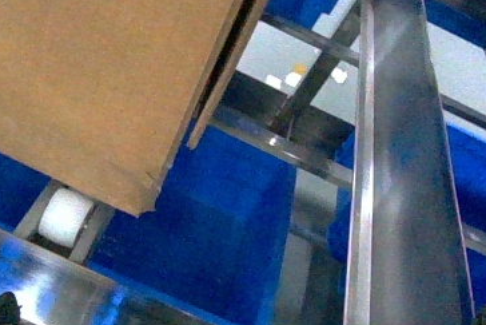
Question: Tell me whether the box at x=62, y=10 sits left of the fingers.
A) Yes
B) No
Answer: A)

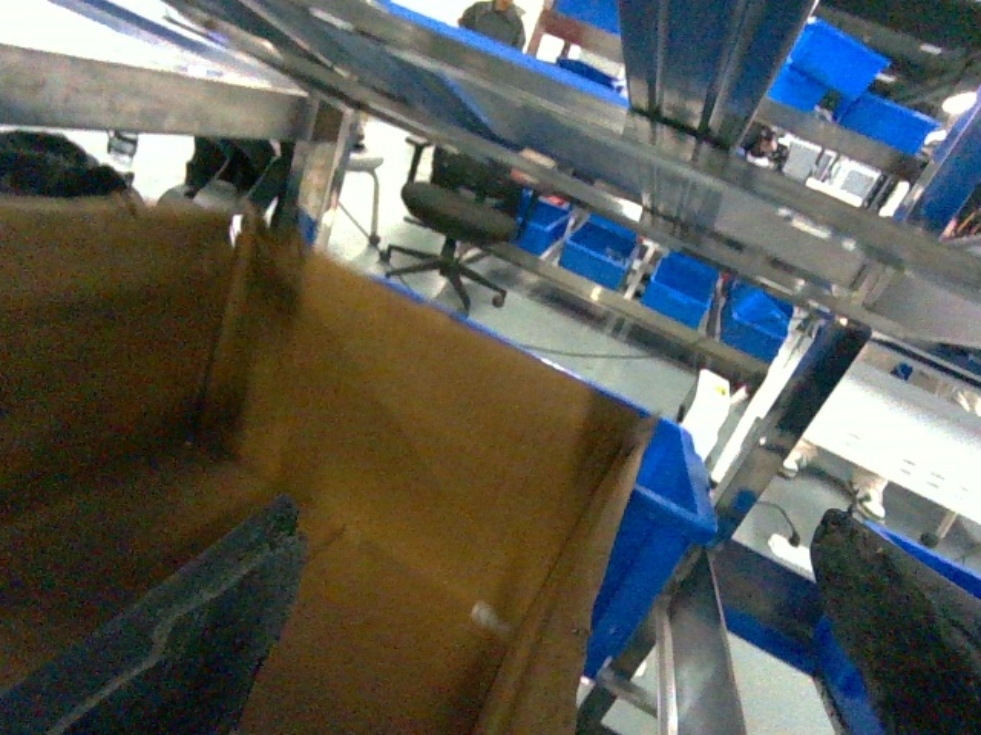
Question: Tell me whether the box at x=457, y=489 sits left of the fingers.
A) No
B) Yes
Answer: B)

